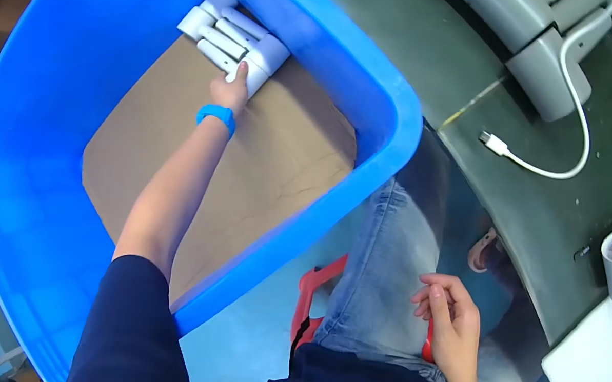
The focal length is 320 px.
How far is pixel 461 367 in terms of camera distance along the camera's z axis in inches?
10.16

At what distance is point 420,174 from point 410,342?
0.817ft

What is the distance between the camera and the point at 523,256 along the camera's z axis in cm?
21.7

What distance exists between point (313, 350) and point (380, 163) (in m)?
0.36

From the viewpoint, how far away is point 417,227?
0.44 metres

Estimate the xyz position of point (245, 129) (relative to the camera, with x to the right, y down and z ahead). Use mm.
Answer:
(-105, -107, 540)

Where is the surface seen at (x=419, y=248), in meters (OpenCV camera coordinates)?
(0.166, 0.081, 0.433)

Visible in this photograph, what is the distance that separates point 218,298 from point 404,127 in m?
0.18

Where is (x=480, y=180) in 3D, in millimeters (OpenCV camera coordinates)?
(139, -11, 225)

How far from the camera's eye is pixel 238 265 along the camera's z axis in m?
0.23

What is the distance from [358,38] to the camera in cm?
19.0

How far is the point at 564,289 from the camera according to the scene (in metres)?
0.21

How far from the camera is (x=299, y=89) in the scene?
524 mm

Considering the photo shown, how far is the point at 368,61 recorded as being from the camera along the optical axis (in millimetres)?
190

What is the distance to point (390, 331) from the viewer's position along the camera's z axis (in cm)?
41.4
